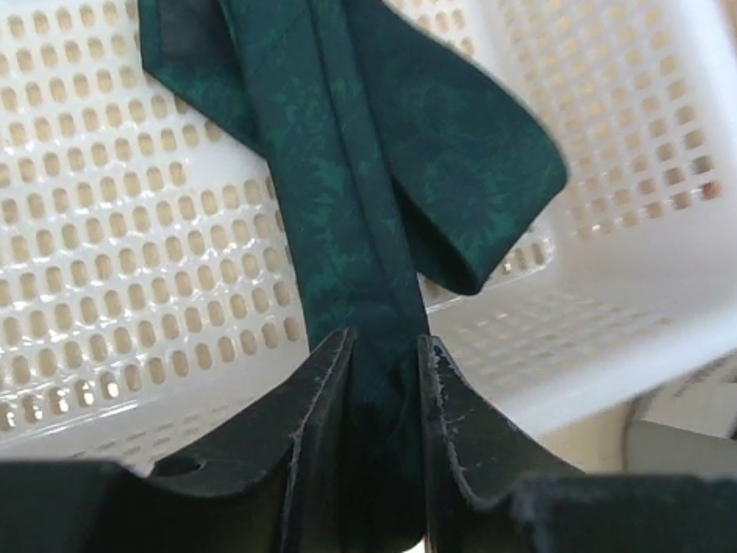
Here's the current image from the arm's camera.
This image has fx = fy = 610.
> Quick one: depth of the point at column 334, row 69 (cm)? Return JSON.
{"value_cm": 24.9}
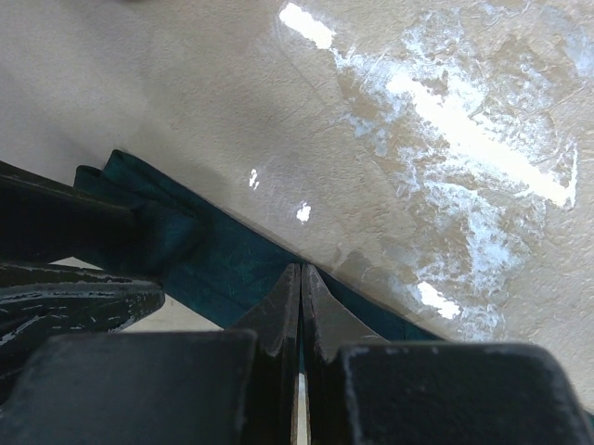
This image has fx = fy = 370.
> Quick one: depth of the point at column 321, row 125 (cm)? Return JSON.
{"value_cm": 14.0}
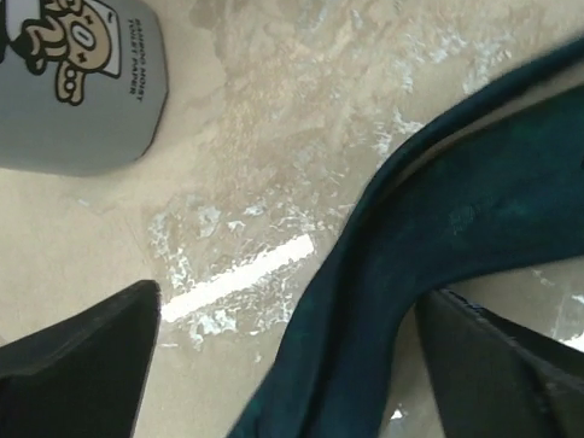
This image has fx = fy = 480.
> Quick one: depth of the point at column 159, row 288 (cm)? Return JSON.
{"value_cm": 25.6}
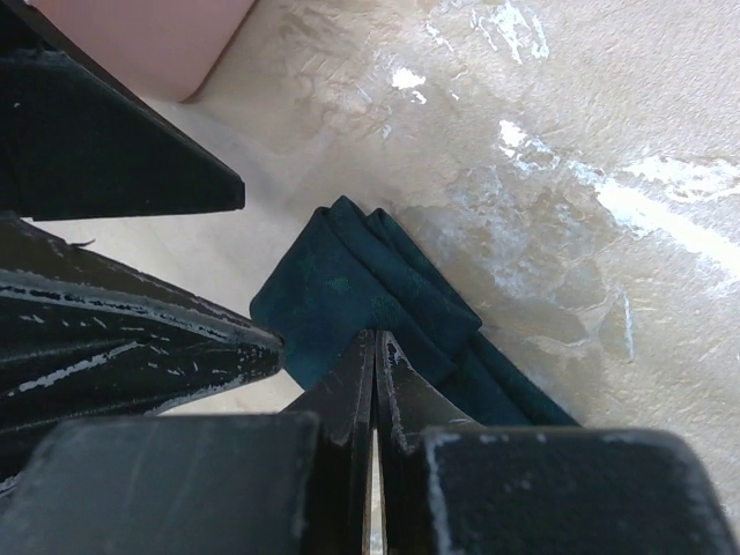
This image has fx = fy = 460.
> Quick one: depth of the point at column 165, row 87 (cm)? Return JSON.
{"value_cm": 20.4}
